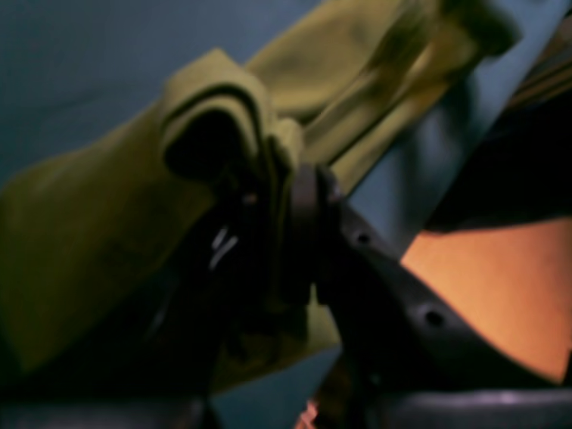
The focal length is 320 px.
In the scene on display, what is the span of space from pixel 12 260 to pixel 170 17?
17.8cm

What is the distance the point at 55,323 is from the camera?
0.463 feet

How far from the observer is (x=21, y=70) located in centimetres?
18.0

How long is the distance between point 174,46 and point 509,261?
1.658 m

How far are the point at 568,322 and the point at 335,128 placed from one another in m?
1.938

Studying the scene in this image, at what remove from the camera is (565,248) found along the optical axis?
64.01 inches

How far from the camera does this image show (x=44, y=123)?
0.179m

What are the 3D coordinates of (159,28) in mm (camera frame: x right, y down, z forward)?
(-84, -124, 217)

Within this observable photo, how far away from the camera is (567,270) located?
1.597 metres

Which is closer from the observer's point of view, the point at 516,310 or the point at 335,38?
the point at 335,38

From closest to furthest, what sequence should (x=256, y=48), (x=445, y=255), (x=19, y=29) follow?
(x=19, y=29), (x=256, y=48), (x=445, y=255)

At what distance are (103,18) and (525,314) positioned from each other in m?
1.773

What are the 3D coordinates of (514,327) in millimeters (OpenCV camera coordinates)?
(981, 485, 1364)

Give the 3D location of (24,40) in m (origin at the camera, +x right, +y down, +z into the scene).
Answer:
(-0.149, -0.099, 0.183)

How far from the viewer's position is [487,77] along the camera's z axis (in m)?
0.355

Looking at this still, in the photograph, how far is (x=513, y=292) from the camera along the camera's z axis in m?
1.407

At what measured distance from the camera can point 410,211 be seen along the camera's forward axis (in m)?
0.271

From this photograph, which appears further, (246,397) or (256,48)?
(256,48)

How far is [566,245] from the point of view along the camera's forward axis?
5.365 ft

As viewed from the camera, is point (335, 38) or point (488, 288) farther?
point (488, 288)

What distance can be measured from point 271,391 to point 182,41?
0.773 feet

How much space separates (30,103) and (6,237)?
0.081m

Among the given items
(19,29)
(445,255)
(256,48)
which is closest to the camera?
(19,29)
